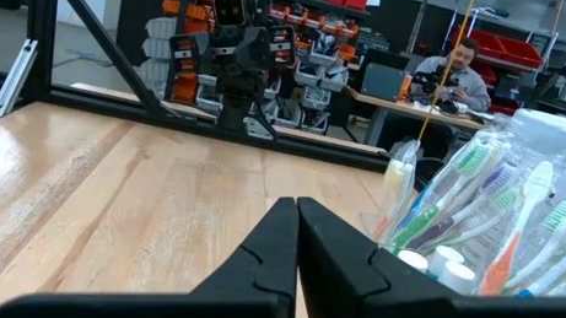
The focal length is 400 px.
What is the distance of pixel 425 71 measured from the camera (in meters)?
2.803

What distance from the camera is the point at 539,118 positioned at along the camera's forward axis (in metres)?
0.379

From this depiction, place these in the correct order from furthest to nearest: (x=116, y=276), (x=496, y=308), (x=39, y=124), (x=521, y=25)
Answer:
(x=521, y=25)
(x=39, y=124)
(x=116, y=276)
(x=496, y=308)

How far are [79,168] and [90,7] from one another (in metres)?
0.325

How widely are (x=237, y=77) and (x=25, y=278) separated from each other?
48.1cm

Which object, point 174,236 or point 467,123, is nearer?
point 174,236

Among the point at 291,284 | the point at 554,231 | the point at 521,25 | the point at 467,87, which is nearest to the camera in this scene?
the point at 291,284

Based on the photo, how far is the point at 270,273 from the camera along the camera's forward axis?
0.211 feet

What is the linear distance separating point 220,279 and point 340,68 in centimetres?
238.0

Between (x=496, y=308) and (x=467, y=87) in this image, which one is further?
(x=467, y=87)

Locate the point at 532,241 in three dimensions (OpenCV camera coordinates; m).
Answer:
(0.175, 0.058, 0.291)

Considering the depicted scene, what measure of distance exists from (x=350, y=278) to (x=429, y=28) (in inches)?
201.54

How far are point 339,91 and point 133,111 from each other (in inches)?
71.67

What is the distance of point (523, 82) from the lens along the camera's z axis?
417.4cm

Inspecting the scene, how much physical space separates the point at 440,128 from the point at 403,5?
7.818 ft

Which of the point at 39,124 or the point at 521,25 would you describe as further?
the point at 521,25

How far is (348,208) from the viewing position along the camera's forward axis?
2.010ft

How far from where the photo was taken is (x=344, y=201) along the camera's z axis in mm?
629

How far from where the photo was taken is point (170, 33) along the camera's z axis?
2.729 meters

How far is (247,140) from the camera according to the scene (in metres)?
0.763

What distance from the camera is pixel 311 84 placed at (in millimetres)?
2349

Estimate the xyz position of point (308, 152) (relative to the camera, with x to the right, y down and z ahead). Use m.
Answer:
(0.049, -0.013, 0.785)

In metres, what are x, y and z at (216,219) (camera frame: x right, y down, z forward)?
(-0.081, 0.073, 0.479)
